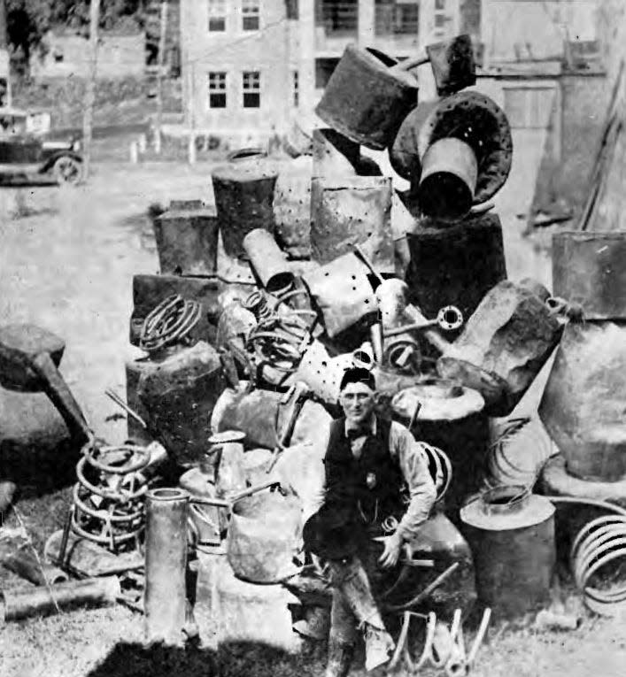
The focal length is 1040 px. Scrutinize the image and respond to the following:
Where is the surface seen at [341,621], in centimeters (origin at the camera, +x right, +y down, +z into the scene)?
(15, 145, 536)

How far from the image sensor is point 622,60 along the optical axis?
9312 mm

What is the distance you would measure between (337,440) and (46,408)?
140 inches

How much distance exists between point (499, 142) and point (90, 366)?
4.15 meters

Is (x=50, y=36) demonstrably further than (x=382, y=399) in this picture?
Yes

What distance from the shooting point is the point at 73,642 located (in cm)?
623

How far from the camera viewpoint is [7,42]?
325 inches

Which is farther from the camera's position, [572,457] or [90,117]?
[90,117]

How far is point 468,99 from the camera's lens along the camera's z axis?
23.3ft

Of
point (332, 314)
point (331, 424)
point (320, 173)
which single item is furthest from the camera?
point (320, 173)

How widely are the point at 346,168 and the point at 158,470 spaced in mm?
2676

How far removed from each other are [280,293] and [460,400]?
85.4 inches

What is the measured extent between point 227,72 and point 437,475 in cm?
406

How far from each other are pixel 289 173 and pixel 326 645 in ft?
14.0

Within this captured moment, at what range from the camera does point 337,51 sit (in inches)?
317

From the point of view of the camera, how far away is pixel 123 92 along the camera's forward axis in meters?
9.02

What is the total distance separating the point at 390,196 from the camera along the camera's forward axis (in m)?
7.85

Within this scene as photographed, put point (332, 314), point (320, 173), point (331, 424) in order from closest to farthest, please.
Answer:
1. point (331, 424)
2. point (332, 314)
3. point (320, 173)

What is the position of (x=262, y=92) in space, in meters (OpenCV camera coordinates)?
(-0.40, -1.97, 8.34)

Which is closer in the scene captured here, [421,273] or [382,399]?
[382,399]

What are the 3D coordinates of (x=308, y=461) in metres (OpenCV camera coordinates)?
(-0.02, 0.64, 5.44)

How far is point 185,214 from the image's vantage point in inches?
348

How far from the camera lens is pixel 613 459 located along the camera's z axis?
6527mm
